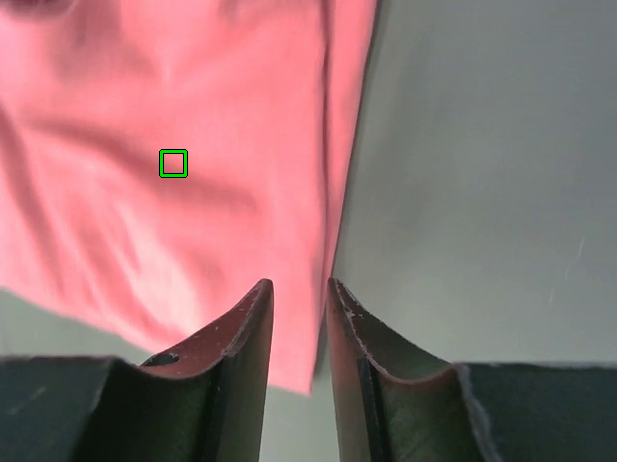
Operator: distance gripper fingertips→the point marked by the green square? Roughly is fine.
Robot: About 11 cm straight-line.
